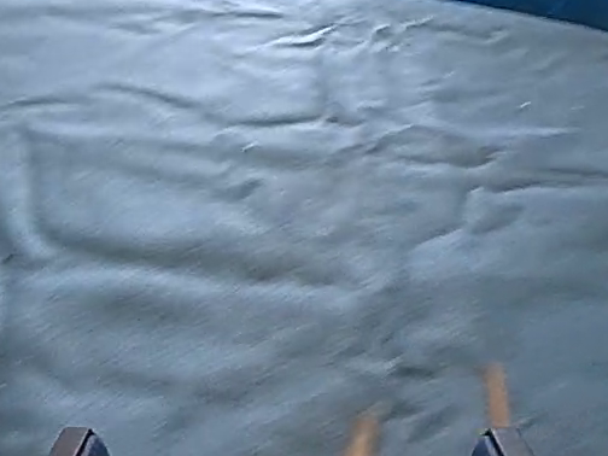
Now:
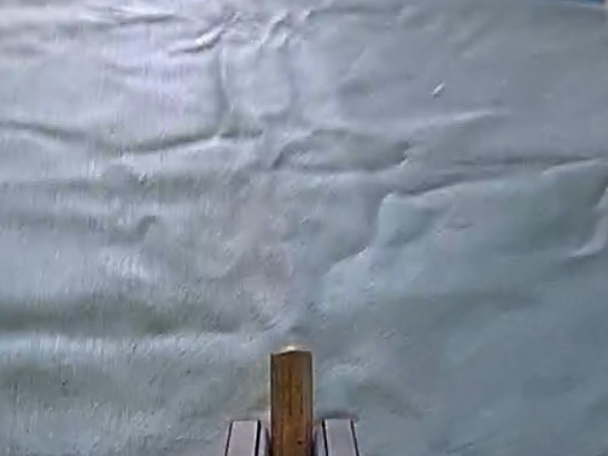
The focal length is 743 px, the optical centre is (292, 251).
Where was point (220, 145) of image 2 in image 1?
[322, 128]
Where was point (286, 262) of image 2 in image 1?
[379, 234]
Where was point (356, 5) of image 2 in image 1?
[451, 25]
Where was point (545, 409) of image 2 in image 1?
out of view
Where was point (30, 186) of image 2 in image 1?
[143, 142]
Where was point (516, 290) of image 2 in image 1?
[588, 283]
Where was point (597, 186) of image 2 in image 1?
out of view
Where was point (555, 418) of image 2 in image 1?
out of view
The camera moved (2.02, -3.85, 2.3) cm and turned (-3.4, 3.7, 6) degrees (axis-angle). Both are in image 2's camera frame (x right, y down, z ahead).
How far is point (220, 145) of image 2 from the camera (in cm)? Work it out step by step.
Match in image 1: (322, 128)
Lens distortion: small
With the camera's turn undone = (322, 128) rotated by (3.4, -3.7, -6) degrees = (259, 82)
Disparity in y = 82 - 145 = -63 px
Pixels from centre = 82 - 251 = -169 px
Depth = (focal length * move down - pixels from centre * move ahead) / disparity = (743 * (-3.85) - (-169) * 2.3) / (-63) = (-2860.55 - (-388.7)) / (-63) = -2471.85 / (-63) = 39.2 cm
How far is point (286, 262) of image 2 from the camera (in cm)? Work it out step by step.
Match in image 1: (379, 234)
Lens distortion: small
With the camera's turn undone = (379, 234) rotated by (3.4, -3.7, -6) degrees = (326, 184)
Disparity in y = 184 - 262 = -78 px
Pixels from centre = 184 - 251 = -67 px
Depth = (focal length * move down - pixels from centre * move ahead) / disparity = (743 * (-3.85) - (-67) * 2.3) / (-78) = (-2860.55 - (-154.1)) / (-78) = -2706.45 / (-78) = 34.7 cm
